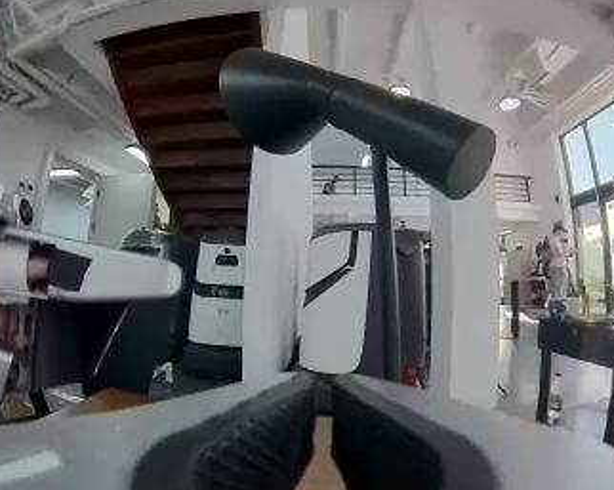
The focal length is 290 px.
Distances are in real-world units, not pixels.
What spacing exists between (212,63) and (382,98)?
2.30 m

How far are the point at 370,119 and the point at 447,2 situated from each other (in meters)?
1.70

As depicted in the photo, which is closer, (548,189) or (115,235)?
(115,235)

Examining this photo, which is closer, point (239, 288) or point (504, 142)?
point (239, 288)

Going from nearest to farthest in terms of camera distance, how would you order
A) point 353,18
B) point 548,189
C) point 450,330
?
point 450,330 → point 353,18 → point 548,189

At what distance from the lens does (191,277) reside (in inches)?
84.75

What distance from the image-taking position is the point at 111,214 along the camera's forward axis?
3379 millimetres

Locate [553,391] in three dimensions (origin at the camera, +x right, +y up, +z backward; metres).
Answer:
(1.188, -0.732, -1.047)

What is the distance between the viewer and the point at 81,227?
13.999ft

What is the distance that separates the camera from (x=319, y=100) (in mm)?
233

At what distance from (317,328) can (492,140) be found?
1475 mm

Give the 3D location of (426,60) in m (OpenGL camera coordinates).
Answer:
(0.581, 0.910, -1.193)

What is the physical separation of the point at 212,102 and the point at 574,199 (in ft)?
24.74

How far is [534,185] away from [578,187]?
137.4 cm

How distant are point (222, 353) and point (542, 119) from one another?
27.056ft

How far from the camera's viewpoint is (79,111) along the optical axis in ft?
8.63

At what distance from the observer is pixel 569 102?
440.0 centimetres

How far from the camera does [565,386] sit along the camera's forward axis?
1029mm

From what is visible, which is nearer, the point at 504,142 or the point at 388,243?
the point at 388,243

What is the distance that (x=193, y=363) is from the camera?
6.177 feet

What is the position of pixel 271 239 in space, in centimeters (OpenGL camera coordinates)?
(-17.9, 2.8, -145.4)

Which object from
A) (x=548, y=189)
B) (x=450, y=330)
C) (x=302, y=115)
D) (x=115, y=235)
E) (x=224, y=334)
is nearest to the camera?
(x=302, y=115)

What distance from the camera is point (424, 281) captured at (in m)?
1.47
